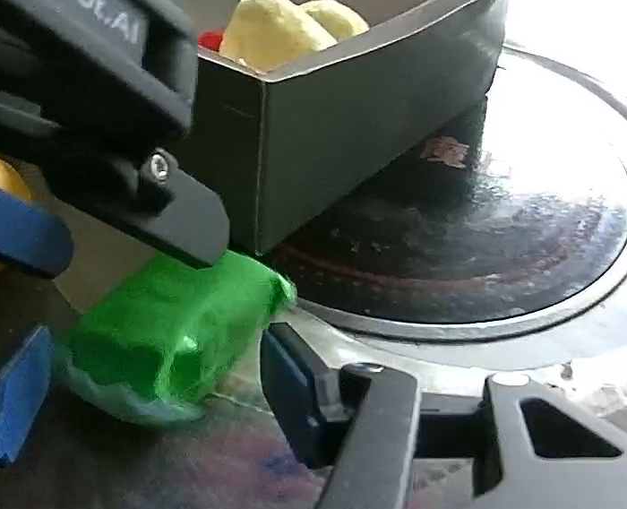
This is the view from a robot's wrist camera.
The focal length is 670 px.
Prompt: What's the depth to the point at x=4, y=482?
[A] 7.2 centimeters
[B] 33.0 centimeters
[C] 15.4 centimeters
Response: C

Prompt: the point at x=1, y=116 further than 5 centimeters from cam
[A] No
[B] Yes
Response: B

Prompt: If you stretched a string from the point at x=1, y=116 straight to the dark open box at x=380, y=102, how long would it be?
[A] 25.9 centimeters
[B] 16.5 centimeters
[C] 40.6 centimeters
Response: B

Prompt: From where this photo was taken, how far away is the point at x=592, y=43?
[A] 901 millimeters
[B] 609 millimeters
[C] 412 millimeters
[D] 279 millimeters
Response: C

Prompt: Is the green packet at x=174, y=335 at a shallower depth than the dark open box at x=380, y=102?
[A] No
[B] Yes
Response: B

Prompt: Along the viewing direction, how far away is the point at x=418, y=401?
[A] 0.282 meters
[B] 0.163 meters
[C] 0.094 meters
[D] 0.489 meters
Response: C

